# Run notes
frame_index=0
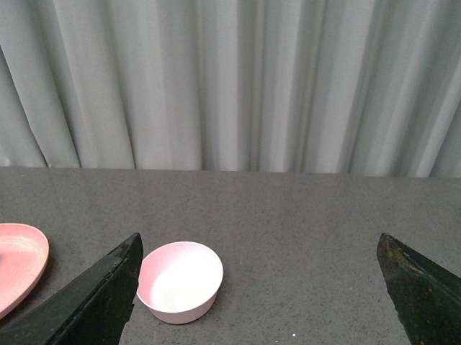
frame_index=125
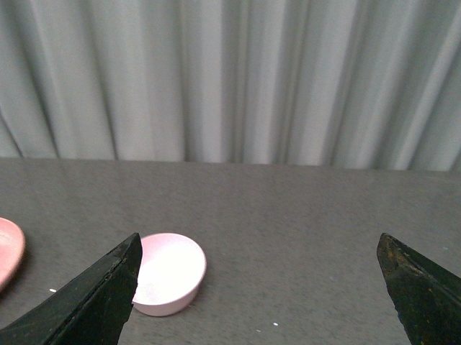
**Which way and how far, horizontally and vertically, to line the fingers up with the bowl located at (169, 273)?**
10.0 cm to the left; 27.1 cm down.

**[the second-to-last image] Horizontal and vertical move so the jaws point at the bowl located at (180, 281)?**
8.6 cm to the left; 28.9 cm down.

